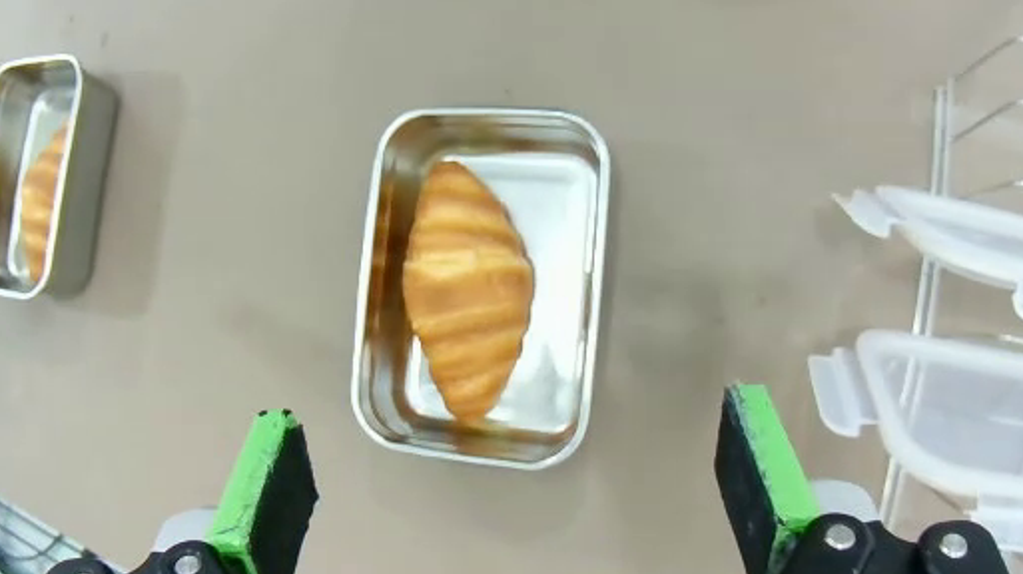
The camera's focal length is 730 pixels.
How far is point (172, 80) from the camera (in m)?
0.501
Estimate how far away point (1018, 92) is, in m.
0.361
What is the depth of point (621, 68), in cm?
42.2
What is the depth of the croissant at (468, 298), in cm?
41.0
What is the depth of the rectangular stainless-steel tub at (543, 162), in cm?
40.1
